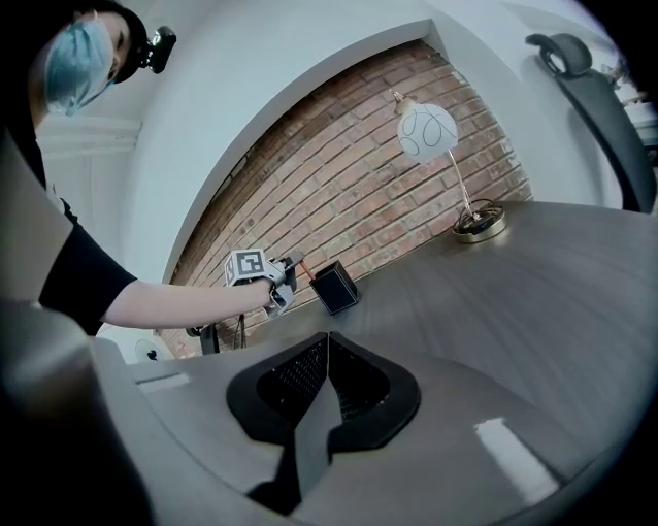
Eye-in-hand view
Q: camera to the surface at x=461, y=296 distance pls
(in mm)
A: The depth is 206mm.
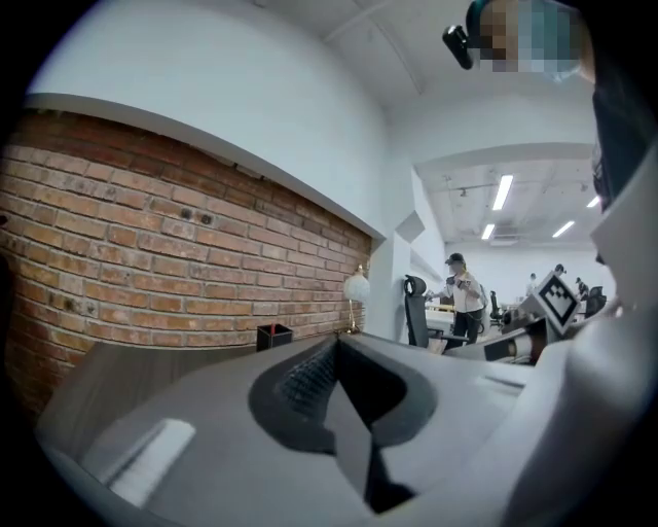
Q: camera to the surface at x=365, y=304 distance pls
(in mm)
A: The depth is 1138mm.
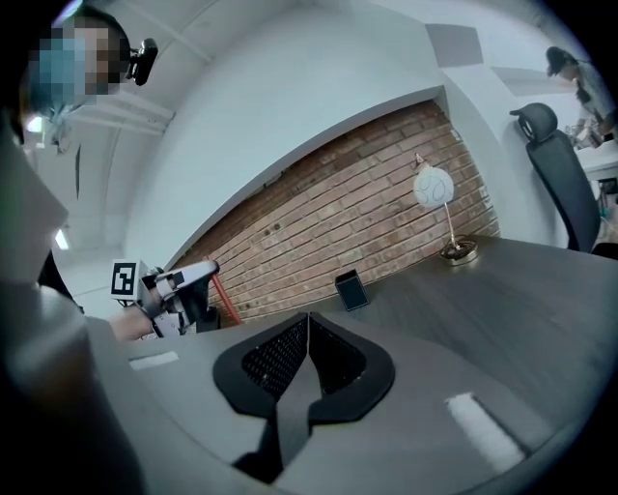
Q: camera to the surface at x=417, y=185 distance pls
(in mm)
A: The depth is 381mm.
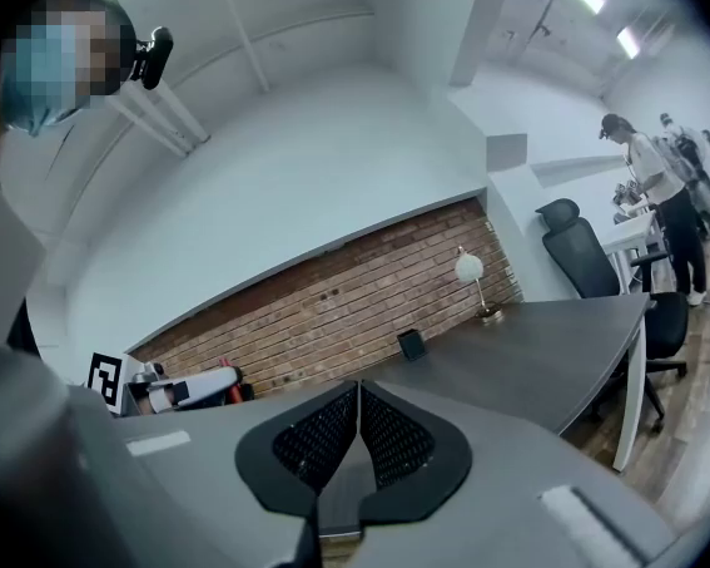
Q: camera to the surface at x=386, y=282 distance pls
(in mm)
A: The depth is 1021mm.
